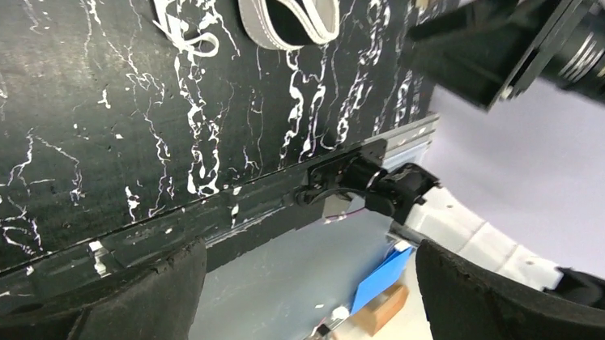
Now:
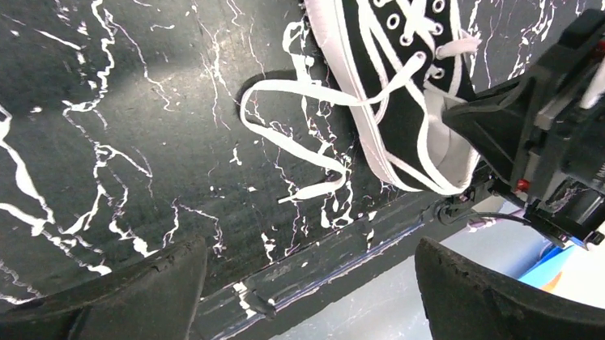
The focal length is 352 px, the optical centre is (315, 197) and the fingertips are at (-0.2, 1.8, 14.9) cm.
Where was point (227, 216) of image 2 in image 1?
[89, 160]
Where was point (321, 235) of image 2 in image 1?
[187, 200]
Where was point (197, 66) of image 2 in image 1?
out of view
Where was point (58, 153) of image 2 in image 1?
out of view
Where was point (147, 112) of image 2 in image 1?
[11, 27]
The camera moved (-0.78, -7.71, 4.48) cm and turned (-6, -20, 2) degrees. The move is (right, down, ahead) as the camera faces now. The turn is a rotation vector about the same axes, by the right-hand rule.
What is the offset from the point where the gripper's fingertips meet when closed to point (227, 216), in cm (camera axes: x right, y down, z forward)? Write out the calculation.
Match in image 1: (89, 160)
Lens distortion: small
With the camera's turn undone = (89, 160) rotated by (6, 20, -2) degrees = (232, 135)
Parallax in y = 135 - 216 = -81 px
Pixels from centre = 135 - 197 = -62 px
Depth = (focal length * move down - pixels from centre * move ahead) / parallax = (352 * (-7.71) - (-62) * 4.48) / (-81) = (-2713.92 - (-277.76)) / (-81) = -2436.16 / (-81) = 30.1 cm
Right of the camera = (x - centre x) * depth / focal length = (227 - 315) * 30.1 / 352 = -7.5 cm
Down from the camera = (y - centre y) * depth / focal length = (216 - 197) * 30.1 / 352 = 1.6 cm
Offset = (right, down, depth) - fingertips = (-7.5, 1.6, 30.1) - (-0.2, 1.8, 14.9) = (-7.3, -0.2, 15.2) cm
Would closing now pinch that exact spot? no
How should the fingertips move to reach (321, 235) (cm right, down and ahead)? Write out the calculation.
Match in image 1: (187, 200)
Lens distortion: small
With the camera's turn undone = (187, 200) rotated by (6, 20, -2) degrees = (314, 166)
Parallax in y = 166 - 235 = -69 px
Pixels from centre = 166 - 197 = -31 px
Depth = (focal length * move down - pixels from centre * move ahead) / parallax = (352 * (-7.71) - (-31) * 4.48) / (-69) = (-2713.92 - (-138.88)) / (-69) = -2575.04 / (-69) = 37.3 cm
Right of the camera = (x - centre x) * depth / focal length = (321 - 315) * 37.3 / 352 = 0.6 cm
Down from the camera = (y - centre y) * depth / focal length = (235 - 197) * 37.3 / 352 = 4.0 cm
Offset = (right, down, depth) - fingertips = (0.6, 4.0, 37.3) - (-0.2, 1.8, 14.9) = (0.8, 2.2, 22.4) cm
Would closing now pinch that exact spot? no
